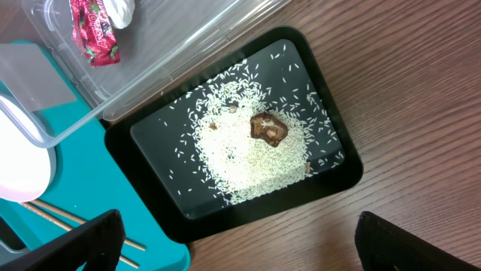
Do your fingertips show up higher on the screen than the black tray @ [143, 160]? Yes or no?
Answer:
No.
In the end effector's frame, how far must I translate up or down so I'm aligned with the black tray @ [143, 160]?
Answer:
It's 10.7 cm down.
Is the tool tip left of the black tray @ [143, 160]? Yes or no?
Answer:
no
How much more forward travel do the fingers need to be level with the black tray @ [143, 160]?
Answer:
Around 22.9 cm forward.
